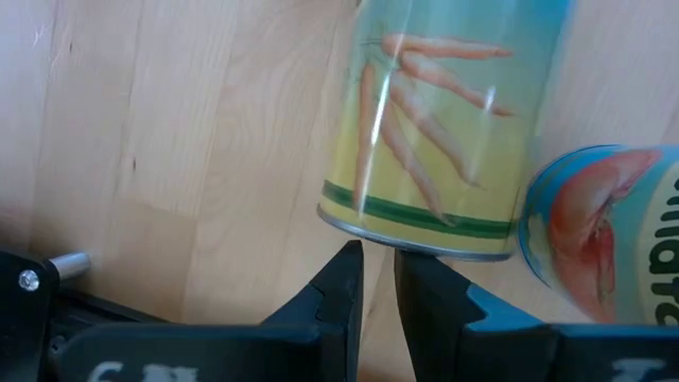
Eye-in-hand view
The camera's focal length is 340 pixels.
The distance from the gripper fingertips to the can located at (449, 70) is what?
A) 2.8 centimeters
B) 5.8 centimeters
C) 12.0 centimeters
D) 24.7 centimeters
B
